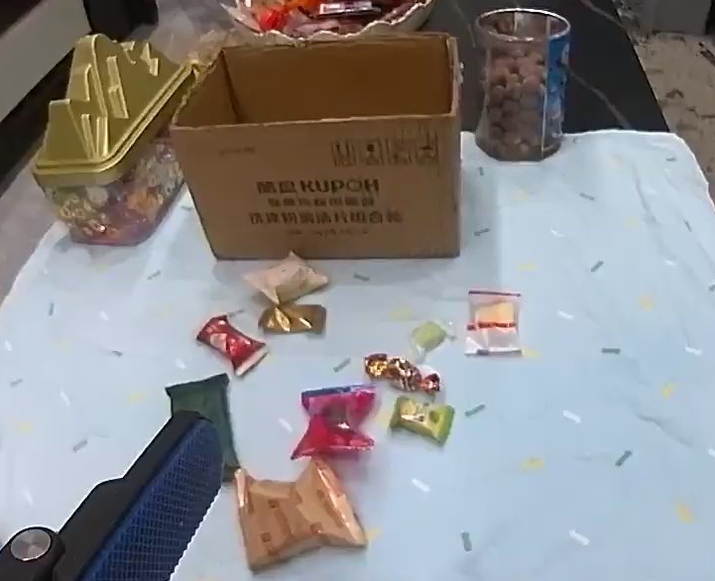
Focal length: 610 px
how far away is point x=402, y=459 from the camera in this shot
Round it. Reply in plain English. It's about 42 cm away.
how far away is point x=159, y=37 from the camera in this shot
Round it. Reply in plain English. It's about 73 cm away.
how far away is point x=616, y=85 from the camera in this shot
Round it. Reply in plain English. It's about 71 cm away.
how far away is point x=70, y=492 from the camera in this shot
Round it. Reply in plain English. It's about 43 cm away.
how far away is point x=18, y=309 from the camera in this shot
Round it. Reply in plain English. It's about 57 cm away.
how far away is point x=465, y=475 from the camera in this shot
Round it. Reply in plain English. It's about 40 cm away.
